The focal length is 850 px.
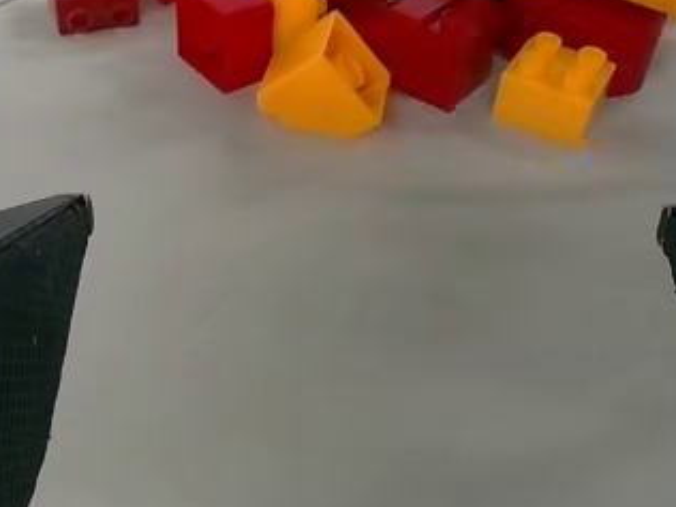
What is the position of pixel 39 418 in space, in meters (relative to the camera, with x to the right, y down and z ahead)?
(-0.030, 0.016, 0.085)

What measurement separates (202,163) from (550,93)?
11.1cm

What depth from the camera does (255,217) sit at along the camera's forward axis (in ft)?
0.782

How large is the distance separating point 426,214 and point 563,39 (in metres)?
0.090

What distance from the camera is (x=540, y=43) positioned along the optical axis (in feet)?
0.902

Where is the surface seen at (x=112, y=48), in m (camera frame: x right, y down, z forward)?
(-0.082, -0.074, 0.298)

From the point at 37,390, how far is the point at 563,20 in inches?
9.56

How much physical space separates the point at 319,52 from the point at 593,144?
0.093m

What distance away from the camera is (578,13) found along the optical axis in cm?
27.8

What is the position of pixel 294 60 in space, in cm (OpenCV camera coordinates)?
(-1.4, -6.1, 26.3)

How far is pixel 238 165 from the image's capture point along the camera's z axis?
0.254 metres

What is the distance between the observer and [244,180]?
250 mm

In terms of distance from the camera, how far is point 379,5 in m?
0.285

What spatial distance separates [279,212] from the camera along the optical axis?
0.789 feet

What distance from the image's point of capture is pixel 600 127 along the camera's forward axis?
27.9 cm

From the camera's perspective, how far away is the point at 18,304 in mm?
77

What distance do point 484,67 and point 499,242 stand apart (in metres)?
0.080
